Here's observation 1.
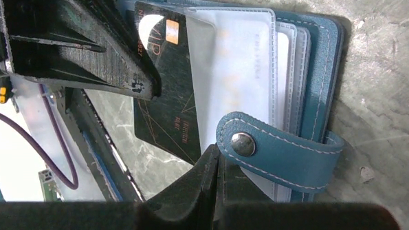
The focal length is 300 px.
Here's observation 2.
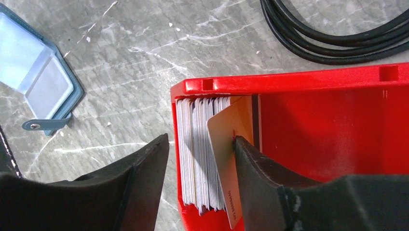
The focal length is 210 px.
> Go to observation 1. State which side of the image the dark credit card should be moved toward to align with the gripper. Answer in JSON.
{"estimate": "right"}
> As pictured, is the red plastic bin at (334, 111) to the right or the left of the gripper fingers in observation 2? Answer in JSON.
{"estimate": "right"}
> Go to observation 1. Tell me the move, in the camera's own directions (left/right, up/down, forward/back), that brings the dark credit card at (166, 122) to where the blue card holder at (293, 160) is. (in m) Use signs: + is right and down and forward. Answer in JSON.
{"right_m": 0.061, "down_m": 0.011, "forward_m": -0.078}
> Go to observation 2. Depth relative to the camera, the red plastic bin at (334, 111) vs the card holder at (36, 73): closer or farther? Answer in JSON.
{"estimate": "closer"}
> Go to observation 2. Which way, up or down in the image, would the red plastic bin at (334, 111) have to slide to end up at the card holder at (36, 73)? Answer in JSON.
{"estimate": "up"}
